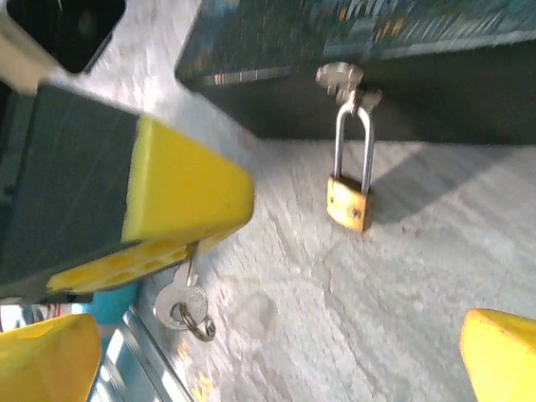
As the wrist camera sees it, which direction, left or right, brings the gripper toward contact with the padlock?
right

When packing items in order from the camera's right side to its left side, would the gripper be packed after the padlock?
yes

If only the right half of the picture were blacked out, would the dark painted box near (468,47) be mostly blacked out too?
yes

